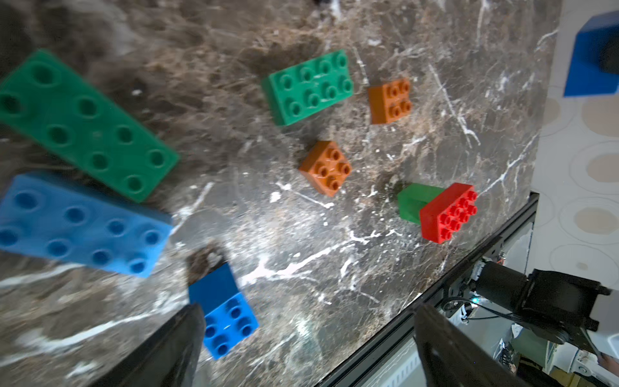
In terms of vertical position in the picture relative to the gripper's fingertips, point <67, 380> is further down.
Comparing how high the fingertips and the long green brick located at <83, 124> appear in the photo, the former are lower.
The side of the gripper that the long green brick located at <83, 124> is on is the left.
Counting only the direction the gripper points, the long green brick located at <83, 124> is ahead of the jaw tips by 0.039 metres.
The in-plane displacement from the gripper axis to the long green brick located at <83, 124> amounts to 0.102 metres left and 0.070 metres up.
